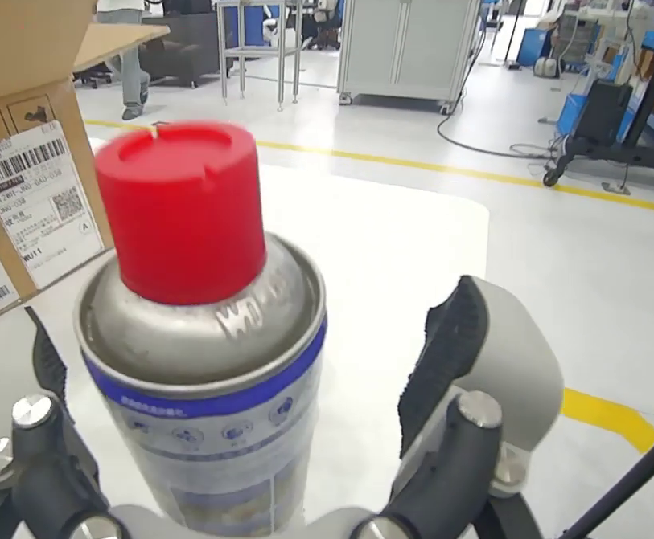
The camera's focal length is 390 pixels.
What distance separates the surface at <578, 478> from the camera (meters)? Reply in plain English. The distance from the camera to the surface at <578, 478> comes out to 0.890 m.
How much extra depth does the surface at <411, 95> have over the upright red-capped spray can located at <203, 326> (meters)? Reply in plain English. The camera's distance to the surface at <411, 95> is greater than its distance to the upright red-capped spray can located at <203, 326> by 3.065 m.
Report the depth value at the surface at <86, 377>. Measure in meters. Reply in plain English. The surface at <86, 377> has a depth from the camera of 0.240 m.
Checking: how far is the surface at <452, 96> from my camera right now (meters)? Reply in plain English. The image puts the surface at <452, 96> at a depth of 3.080 m.
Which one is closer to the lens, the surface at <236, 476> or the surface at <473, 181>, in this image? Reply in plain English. Measured from the camera, the closer of the surface at <236, 476> and the surface at <473, 181> is the surface at <236, 476>.
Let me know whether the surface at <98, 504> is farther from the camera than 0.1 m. No.
